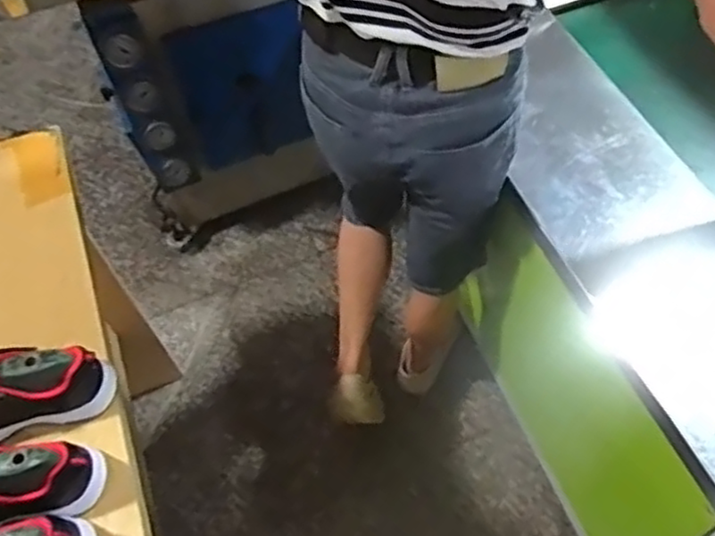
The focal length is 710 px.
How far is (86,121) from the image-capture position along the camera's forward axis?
87.86 inches

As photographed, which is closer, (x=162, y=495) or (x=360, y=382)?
(x=360, y=382)

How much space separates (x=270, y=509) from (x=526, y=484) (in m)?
0.523

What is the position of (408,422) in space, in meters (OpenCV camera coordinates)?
(0.110, 0.328, 1.498)

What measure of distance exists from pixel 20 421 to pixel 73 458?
131 mm

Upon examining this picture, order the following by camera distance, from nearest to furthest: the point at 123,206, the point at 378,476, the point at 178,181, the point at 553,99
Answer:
the point at 553,99, the point at 378,476, the point at 178,181, the point at 123,206

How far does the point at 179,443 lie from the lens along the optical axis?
5.266 feet

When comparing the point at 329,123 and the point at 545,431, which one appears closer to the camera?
the point at 329,123

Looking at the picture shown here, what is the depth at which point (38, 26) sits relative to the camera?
2.538m

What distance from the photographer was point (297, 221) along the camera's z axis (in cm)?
193.9

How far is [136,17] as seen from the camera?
1.335m

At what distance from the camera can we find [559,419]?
1475mm

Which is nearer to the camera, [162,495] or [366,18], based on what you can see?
[366,18]

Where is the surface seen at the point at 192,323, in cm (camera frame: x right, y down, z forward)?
(-39.4, 13.4, 174.2)

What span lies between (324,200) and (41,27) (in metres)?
1.328

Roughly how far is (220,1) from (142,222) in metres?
0.765

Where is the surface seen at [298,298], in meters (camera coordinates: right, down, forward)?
(-0.143, 0.076, 1.774)

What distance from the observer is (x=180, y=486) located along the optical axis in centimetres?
155.2

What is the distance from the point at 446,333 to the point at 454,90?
833 mm

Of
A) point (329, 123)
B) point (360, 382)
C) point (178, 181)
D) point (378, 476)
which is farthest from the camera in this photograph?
point (178, 181)

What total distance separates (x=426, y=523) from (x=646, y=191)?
2.625ft

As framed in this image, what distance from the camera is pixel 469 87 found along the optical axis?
82.8 cm

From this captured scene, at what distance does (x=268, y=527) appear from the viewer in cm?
144.8
